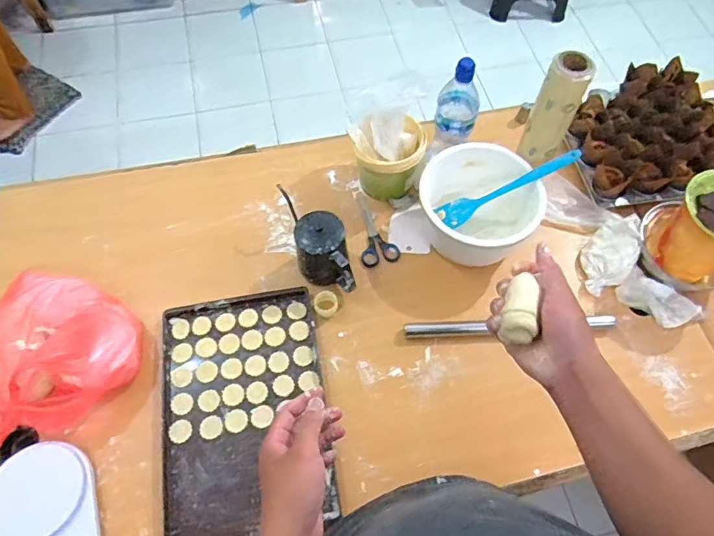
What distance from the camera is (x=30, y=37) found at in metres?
2.29

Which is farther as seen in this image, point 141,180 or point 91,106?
point 91,106

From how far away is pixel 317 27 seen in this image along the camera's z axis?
240.2cm

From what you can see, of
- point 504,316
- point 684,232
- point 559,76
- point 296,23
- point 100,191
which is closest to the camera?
point 504,316

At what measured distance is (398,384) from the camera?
0.81 metres

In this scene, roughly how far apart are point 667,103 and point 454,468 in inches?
33.02

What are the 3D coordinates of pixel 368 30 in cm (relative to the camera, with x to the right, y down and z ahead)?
(6.0, -114.6, 241.1)

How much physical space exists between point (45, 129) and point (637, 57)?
8.450 feet

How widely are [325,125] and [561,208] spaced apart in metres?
1.39

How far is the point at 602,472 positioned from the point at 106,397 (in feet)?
2.24

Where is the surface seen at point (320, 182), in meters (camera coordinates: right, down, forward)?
(-0.070, -0.171, 0.996)

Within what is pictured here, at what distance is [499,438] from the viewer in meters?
0.77

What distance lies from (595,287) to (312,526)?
65.7 centimetres

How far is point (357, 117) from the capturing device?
89.6cm

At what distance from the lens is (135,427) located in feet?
2.54

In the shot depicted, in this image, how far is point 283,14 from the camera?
2415mm

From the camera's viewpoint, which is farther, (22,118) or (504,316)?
(22,118)

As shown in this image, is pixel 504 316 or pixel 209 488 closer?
pixel 504 316

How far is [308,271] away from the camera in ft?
2.91

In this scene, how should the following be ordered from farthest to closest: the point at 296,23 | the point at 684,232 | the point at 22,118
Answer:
the point at 296,23 → the point at 22,118 → the point at 684,232

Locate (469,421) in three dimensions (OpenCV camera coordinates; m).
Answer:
(0.178, 0.242, 0.779)

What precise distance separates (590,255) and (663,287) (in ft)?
0.42

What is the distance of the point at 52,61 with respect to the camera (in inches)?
88.33
